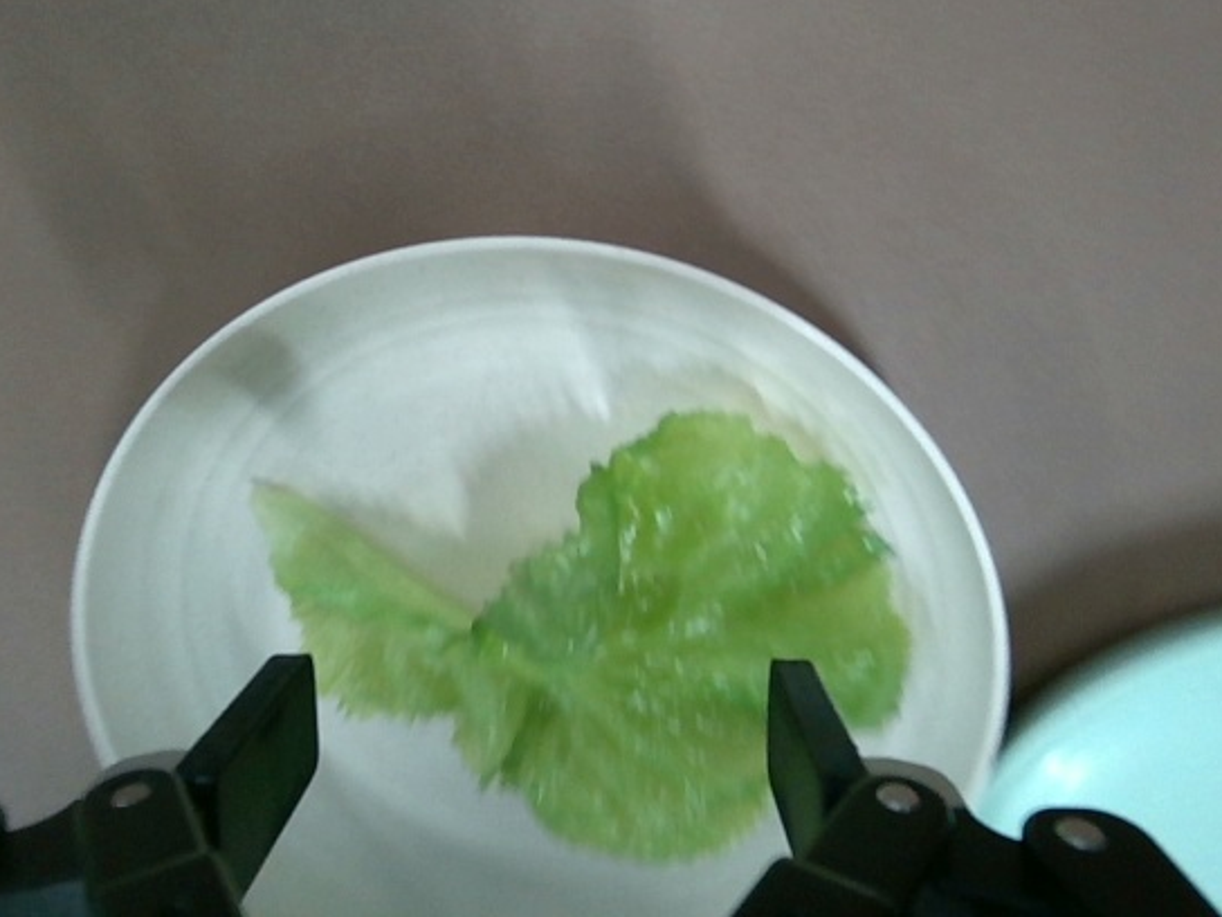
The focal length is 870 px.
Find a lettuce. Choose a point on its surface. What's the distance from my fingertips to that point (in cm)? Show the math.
Where the fingertips would meet: pixel (541, 716), depth ~ 16.4 cm
Lettuce: pixel (605, 691), depth ~ 22.3 cm
Forward = object depth - fingertip depth = 22.3 - 16.4 = 5.9 cm
Right of the fingertips ~ 1.3 cm
Down from the fingertips ~ 1.6 cm
Total distance = sqrt(forward**2 + right**2 + down**2) = sqrt(5.9**2 + 1.3**2 + 1.6**2) = 6.2 cm
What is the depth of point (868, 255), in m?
0.20
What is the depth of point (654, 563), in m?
0.21
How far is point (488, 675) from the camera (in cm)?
22.6
